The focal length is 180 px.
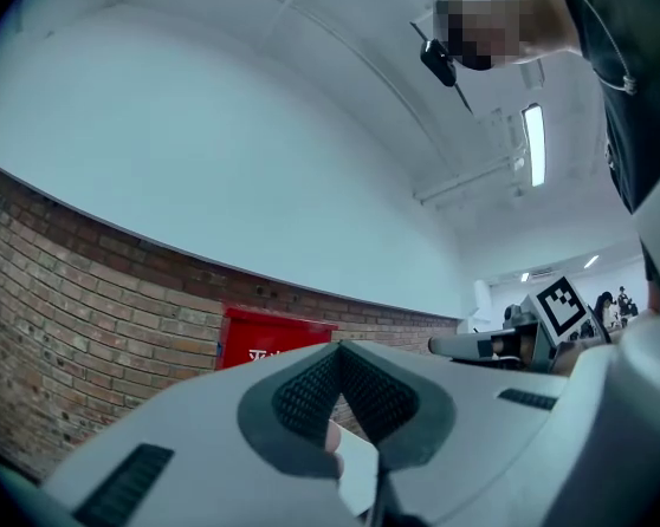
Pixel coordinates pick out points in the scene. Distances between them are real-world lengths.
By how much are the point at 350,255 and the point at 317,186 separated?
0.466 meters

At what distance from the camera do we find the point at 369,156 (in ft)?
4.837

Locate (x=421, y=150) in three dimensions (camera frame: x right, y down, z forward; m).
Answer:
(1.074, -1.331, 1.719)

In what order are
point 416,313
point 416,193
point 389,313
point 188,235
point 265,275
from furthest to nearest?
1. point 416,193
2. point 416,313
3. point 389,313
4. point 265,275
5. point 188,235

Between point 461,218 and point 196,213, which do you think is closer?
point 196,213

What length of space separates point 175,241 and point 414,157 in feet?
7.817

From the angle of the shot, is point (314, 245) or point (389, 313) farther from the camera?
point (389, 313)

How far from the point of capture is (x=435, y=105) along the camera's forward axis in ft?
4.246

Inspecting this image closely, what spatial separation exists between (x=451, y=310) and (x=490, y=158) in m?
2.203

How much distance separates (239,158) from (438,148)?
2052 millimetres

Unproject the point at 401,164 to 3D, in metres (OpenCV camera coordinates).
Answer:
(0.887, -1.233, 1.935)

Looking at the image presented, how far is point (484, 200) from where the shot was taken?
89.23 inches

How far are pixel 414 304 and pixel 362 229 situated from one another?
0.845 m

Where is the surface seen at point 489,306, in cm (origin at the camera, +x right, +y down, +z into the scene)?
(462.0, 133.9, 407.7)

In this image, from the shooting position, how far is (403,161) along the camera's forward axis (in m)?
1.907

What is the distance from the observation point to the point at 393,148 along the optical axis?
1763mm

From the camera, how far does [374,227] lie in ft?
4.223

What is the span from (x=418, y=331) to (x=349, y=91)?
2491 millimetres

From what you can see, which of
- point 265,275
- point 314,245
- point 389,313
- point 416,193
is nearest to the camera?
point 265,275

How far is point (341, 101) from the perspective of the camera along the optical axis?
1332 millimetres

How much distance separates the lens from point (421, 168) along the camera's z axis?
195.4cm

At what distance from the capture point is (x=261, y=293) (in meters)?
0.832

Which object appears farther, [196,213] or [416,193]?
[416,193]
